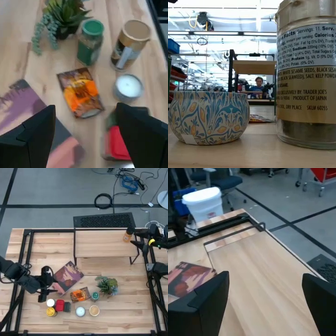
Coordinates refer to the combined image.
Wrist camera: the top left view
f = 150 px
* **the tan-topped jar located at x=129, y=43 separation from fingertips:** 23.8 centimeters.
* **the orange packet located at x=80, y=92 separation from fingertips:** 22.9 centimeters.
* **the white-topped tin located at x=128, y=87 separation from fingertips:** 25.0 centimeters.
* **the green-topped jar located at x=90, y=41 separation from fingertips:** 23.0 centimeters.
